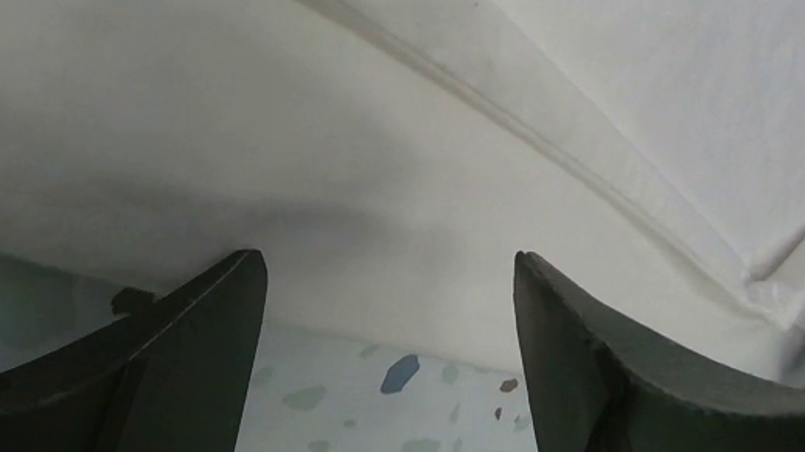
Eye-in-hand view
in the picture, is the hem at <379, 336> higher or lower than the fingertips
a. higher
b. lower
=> b. lower
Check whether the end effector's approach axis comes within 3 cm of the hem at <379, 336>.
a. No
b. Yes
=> a. No
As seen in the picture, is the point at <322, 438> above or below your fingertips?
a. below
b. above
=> a. below
